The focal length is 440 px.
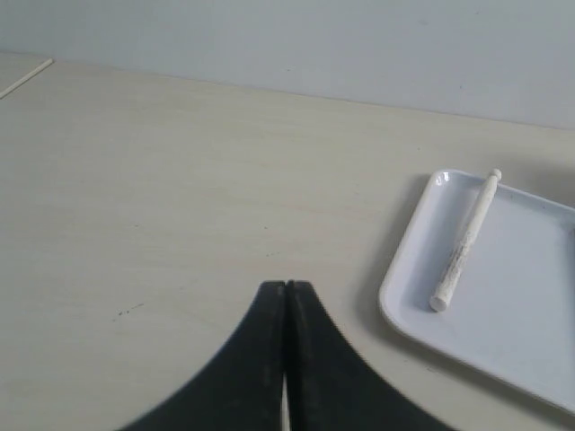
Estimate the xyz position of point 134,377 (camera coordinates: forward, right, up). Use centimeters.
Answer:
(28.2, -9.6, -11.6)

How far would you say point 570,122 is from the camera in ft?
2.224

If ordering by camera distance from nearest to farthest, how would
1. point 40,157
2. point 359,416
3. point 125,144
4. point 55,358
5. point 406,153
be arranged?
point 359,416
point 55,358
point 40,157
point 125,144
point 406,153

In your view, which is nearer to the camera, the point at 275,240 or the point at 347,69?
the point at 275,240

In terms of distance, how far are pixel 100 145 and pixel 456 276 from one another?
39.1cm

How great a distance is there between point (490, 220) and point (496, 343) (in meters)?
0.162

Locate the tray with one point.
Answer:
[409, 301]

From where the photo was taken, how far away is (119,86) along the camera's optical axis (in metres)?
0.626

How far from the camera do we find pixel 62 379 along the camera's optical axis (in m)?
0.277

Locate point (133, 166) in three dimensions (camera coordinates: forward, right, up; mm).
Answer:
(470, -162, 30)

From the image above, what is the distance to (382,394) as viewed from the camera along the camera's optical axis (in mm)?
68

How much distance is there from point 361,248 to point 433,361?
0.386ft

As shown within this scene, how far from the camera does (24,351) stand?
28.9 cm

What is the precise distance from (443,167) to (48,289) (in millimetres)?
440

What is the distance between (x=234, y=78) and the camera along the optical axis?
2.191ft

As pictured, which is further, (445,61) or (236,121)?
(445,61)

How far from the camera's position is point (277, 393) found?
0.069 meters

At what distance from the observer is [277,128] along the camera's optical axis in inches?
22.79
